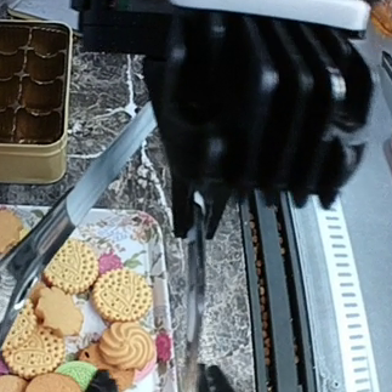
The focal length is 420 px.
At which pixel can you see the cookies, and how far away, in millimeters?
(89, 280), 323 millimeters

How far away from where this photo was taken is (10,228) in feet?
1.045

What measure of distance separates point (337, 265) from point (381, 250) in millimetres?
68

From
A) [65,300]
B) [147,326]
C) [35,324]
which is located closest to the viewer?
[35,324]

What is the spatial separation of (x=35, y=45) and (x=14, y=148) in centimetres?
14.7

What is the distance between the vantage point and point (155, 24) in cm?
12.1

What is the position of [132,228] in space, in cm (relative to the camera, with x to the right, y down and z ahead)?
(-5.6, 3.0, 37.1)

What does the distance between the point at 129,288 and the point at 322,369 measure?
0.188 meters

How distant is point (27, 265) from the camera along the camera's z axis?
13.9 centimetres

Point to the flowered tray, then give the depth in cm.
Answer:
(115, 232), 36.5 cm

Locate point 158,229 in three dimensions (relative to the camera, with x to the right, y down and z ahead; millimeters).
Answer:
(-33, 30, 363)

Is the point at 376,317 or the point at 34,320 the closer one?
the point at 34,320

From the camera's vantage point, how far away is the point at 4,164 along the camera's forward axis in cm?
33.7

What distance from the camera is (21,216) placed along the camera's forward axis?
0.339 meters

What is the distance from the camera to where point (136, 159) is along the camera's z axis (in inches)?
16.40

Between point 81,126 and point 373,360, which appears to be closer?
point 373,360

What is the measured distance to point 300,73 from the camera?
53 millimetres

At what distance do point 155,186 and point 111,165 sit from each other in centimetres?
23.0

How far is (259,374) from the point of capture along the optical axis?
33.3cm
